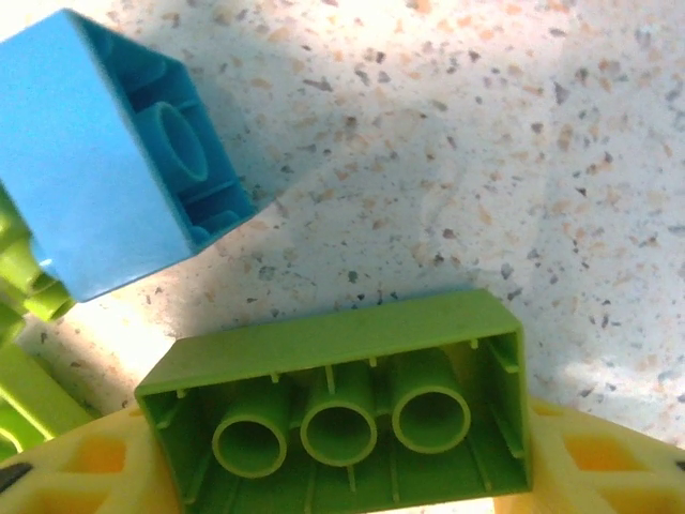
(1) Is the lime green lego at (343, 402) positioned less than 0.58 inches from the arm's fingertips? Answer yes or no.
Solution: no
(2) For alignment with the blue lego at (103, 177), would you move the gripper left or right?
Solution: Left, no doubt.
(3) Would you say the end effector should go up or down, in its camera view, to point directly at the blue lego at (103, 177)?
Solution: Shift up.
